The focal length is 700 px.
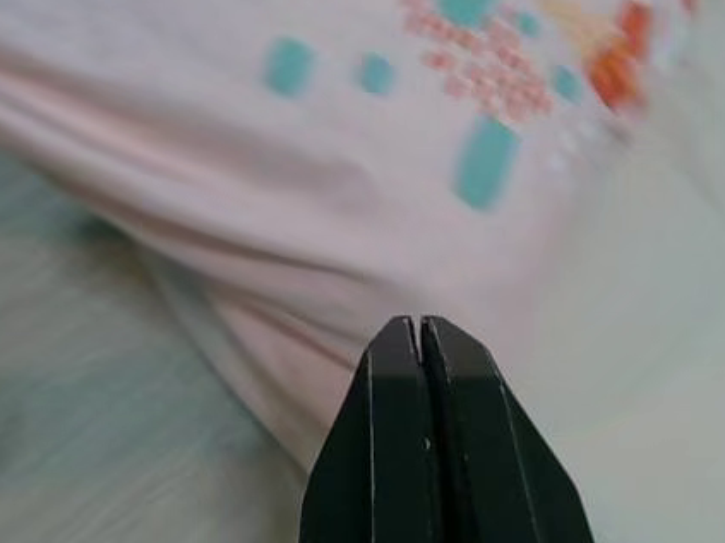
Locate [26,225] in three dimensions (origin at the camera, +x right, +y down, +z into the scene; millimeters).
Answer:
(-450, -62, 924)

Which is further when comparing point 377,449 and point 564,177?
point 564,177

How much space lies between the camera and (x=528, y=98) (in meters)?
0.317

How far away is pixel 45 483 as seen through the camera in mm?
822

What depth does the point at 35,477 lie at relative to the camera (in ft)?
2.704

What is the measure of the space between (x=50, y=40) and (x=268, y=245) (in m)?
0.130

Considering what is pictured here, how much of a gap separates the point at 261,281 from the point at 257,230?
0.024 m

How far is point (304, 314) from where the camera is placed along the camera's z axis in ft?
0.983

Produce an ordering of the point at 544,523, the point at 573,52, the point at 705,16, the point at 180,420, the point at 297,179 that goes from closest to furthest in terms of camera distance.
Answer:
1. the point at 544,523
2. the point at 297,179
3. the point at 573,52
4. the point at 705,16
5. the point at 180,420

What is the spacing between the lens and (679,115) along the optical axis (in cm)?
44.3

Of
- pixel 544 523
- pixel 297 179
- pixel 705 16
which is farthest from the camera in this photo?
pixel 705 16

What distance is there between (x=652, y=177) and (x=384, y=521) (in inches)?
15.60

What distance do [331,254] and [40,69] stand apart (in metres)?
0.148

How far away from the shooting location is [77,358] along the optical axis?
859mm

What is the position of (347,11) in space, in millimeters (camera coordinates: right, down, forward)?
(-7, -113, 297)

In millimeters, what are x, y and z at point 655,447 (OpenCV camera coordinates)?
(141, 85, 335)

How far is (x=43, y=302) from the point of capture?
0.880m

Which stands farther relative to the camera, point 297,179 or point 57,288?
point 57,288

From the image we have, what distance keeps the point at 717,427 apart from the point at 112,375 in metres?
0.707

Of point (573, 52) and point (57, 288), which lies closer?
point (573, 52)

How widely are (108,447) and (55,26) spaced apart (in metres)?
0.647

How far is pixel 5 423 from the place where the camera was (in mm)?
838

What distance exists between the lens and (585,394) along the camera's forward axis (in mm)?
347
